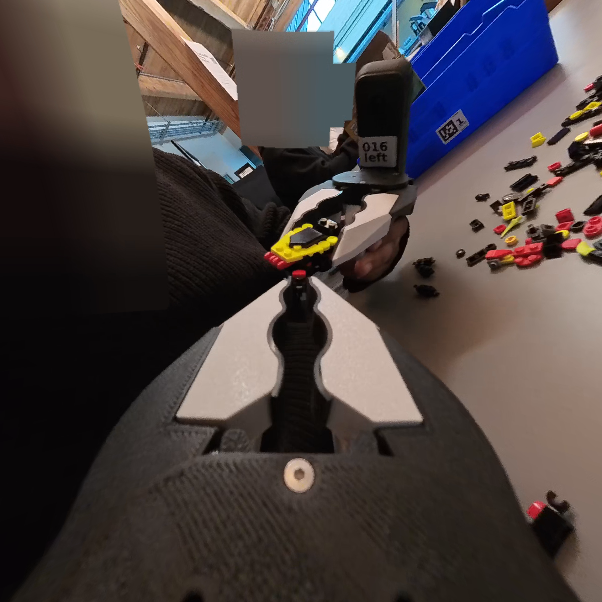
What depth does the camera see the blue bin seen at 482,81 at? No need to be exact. About 0.37m
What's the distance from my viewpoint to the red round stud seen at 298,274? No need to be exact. About 0.14m
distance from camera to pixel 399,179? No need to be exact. About 0.23m
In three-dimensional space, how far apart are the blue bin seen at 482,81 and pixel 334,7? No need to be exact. About 6.47m
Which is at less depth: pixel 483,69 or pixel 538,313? Pixel 538,313
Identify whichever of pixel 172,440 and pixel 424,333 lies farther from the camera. Pixel 424,333
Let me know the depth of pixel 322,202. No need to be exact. About 0.21m
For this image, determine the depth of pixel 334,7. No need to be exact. About 4.53m
